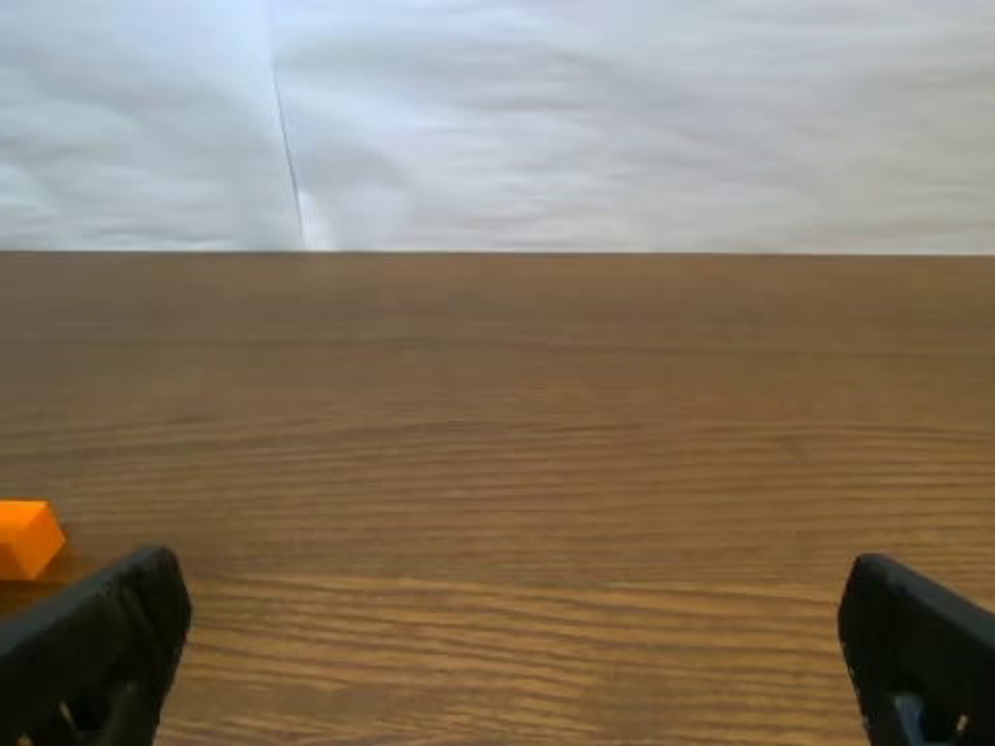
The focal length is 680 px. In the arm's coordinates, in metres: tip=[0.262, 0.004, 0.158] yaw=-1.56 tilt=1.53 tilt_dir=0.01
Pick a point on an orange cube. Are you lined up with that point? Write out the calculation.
Orange cube: at (11, 537)
Going straight down, the gripper lands: below the picture
Offset right in the picture ≈ -0.233 m
Offset up in the picture ≈ 0.154 m
Picture right, in the arm's axes = (cos(yaw), sin(yaw)) = (cos(-1.56), sin(-1.56)) = (0.011, -1.000)
Picture up, in the arm's axes = (-sin(yaw), cos(yaw)) = (1.000, 0.011)
Move = offset right × picture right + offset up × picture up = -0.233 × (0.011, -1.000) + 0.154 × (1.000, 0.011) = (0.151, 0.235) m
New position = tip + move = (0.262, 0.004) + (0.151, 0.235) = (0.413, 0.239) m
Distance to move = √(0.151² + 0.235²) = 0.279 m
Lined up (within 0.02 m)? 0.279 ≥ 0.02, so no
